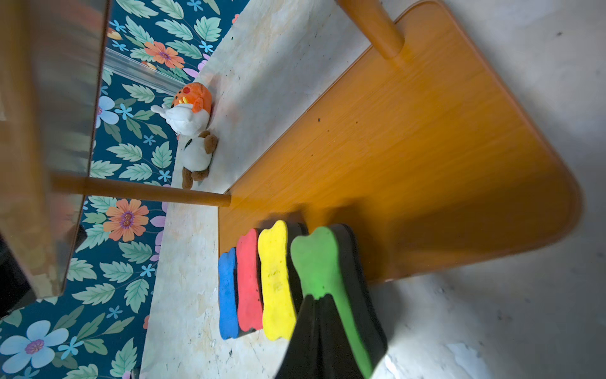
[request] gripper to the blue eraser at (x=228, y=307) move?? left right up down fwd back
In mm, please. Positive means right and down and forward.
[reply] [-76, 87, 60]
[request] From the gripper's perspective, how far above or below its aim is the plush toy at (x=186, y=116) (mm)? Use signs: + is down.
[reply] -22
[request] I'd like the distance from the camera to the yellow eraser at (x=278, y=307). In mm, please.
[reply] 139
